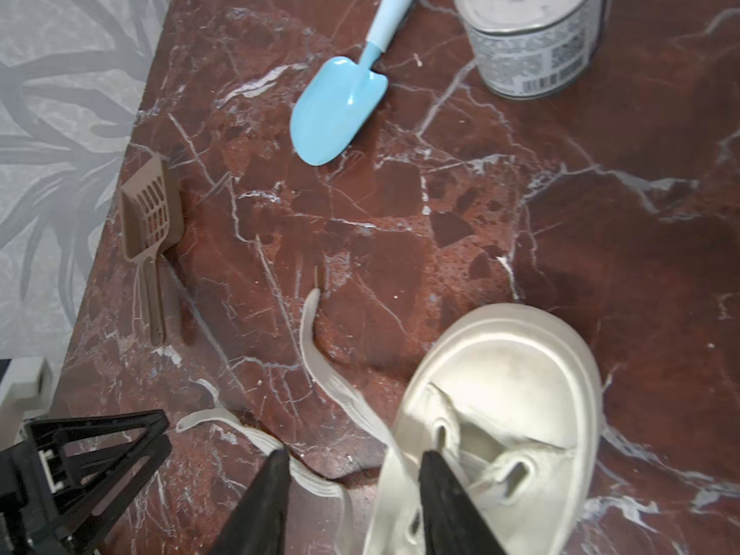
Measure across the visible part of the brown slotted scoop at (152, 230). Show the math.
True size ≈ 19.7 cm
Edge pixels: (147, 161), (161, 343)
Size in pixels = √((161 − 147)² + (343 − 161)²) = 183 px
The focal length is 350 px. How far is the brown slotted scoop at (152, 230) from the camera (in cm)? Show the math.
Depth = focal length × true size / size in pixels = 350 × 19.7 / 183 = 37.7 cm
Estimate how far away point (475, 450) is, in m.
0.17
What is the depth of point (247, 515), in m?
0.07
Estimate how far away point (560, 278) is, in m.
0.20
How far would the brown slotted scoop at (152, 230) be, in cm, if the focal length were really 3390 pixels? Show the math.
Depth = focal length × true size / size in pixels = 3390 × 19.7 / 183 = 364.9 cm
